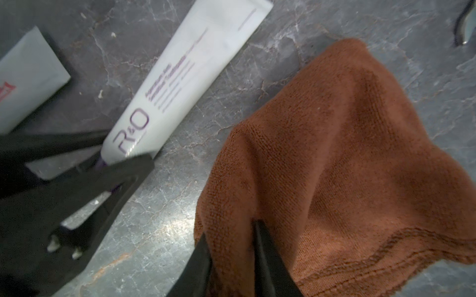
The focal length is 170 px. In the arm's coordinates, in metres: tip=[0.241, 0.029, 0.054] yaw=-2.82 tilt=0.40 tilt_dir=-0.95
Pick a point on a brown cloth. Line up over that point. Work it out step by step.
Brown cloth: at (347, 154)
Where the gripper would land: (242, 203)
Offset right in the picture ~ 0.073 m
Offset up in the picture ~ 0.044 m
Picture right, in the arm's axes = (cos(yaw), sin(yaw)) = (cos(-2.82), sin(-2.82)) = (-0.949, -0.316)
Picture up, in the arm's axes = (-sin(yaw), cos(yaw)) = (0.316, -0.949)
Move = offset right * picture right + offset up * picture up = 0.073 * (-0.949, -0.316) + 0.044 * (0.316, -0.949) = (-0.055, -0.065) m
Goal = tip + move = (0.241, 0.029) + (-0.055, -0.065) = (0.186, -0.036) m
Length of the move = sqrt((-0.055)**2 + (-0.065)**2) = 0.085 m
Lined up before the move (within 0.02 m)? 0.085 >= 0.02, so no
